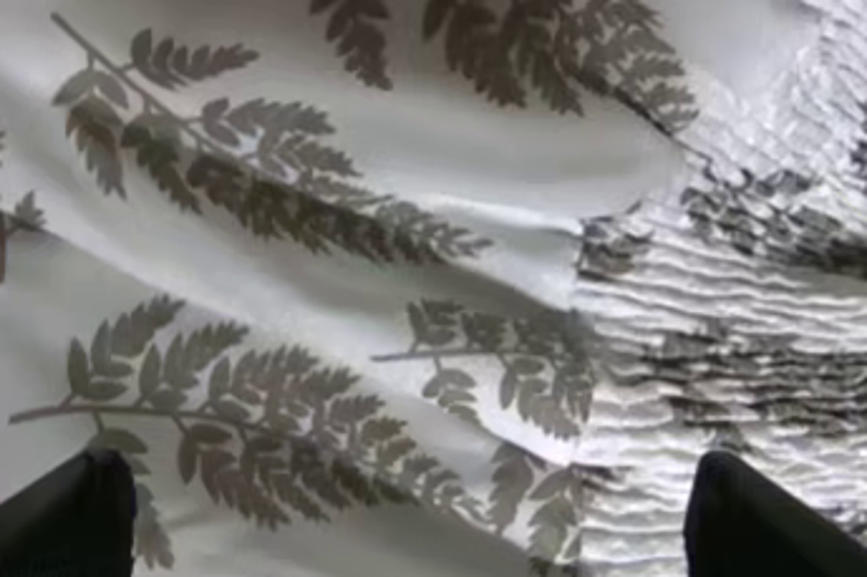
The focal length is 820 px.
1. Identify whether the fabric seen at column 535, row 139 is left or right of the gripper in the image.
Right.
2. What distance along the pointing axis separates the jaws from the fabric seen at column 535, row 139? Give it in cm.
8.0 centimetres.
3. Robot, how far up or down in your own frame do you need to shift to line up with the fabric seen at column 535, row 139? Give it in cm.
Up 1.2 centimetres.
